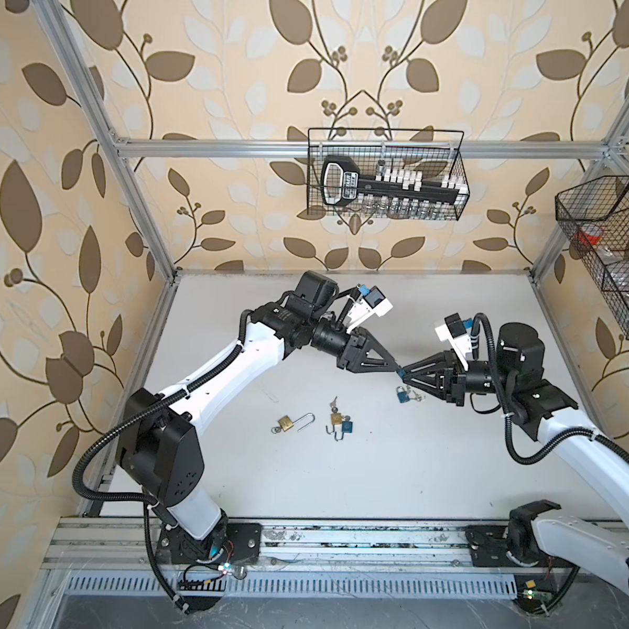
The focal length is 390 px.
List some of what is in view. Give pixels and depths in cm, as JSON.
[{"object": "blue padlock", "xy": [402, 397], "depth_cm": 95.3}, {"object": "brass padlock with keys", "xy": [336, 418], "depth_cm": 91.7}, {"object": "black tool with white bits", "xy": [343, 184], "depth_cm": 86.3}, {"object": "long-shackle brass padlock", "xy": [285, 423], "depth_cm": 91.0}, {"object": "red capped clear bottle", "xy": [589, 234], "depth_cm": 89.1}, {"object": "back wire basket black", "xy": [435, 153], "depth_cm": 92.5}]
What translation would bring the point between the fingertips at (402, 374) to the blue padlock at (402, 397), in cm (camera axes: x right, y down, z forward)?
4.6, 9.7, 25.1
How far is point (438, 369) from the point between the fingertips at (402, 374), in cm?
7.1
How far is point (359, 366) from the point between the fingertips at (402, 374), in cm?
9.4
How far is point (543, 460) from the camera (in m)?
0.534
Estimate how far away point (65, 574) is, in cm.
72.6
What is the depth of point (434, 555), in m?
0.743
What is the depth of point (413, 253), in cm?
121.8
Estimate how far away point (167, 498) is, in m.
0.451
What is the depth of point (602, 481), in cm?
48.3
